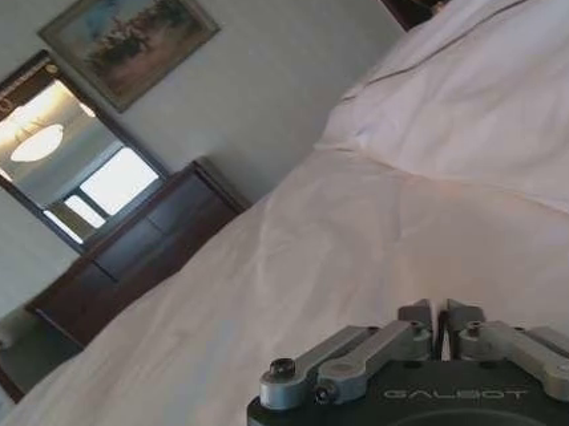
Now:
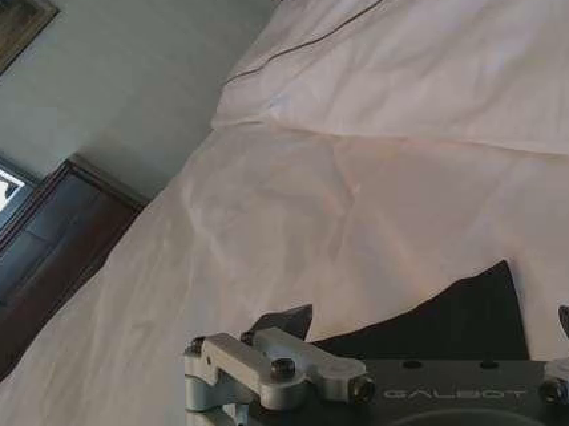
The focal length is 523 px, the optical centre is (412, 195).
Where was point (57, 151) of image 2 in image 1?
[190, 152]
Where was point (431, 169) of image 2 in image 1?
[480, 225]
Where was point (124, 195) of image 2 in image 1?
[232, 199]
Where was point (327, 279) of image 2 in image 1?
[330, 333]
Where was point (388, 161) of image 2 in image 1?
[442, 207]
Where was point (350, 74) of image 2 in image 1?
[424, 105]
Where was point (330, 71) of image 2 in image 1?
[408, 100]
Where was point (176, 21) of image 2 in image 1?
[315, 50]
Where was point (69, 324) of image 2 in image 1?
[140, 313]
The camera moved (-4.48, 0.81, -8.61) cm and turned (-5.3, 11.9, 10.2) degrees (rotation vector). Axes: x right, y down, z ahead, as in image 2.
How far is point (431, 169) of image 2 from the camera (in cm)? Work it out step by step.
In image 1: (480, 225)
Lens distortion: small
Without the rotation = (480, 225) rotated by (5.3, -11.9, -10.2) degrees = (371, 174)
Disparity in x = 371 - 431 = -60 px
Pixels from centre = 371 - 412 = -41 px
Depth = (focal length * move right - pixels from centre * move ahead) / disparity = (523 * (-4.48) - (-41) * (-8.61)) / (-60) = (-2343.04 - 353.01) / (-60) = -2696.05 / (-60) = 44.9 cm
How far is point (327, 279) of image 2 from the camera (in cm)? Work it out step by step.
In image 1: (330, 333)
Lens distortion: small
Without the rotation = (330, 333) rotated by (5.3, -11.9, -10.2) degrees = (240, 310)
Disparity in x = 240 - 327 = -87 px
Pixels from centre = 240 - 412 = -172 px
Depth = (focal length * move right - pixels from centre * move ahead) / disparity = (523 * (-4.48) - (-172) * (-8.61)) / (-87) = (-2343.04 - 1480.92) / (-87) = -3823.96 / (-87) = 44.0 cm
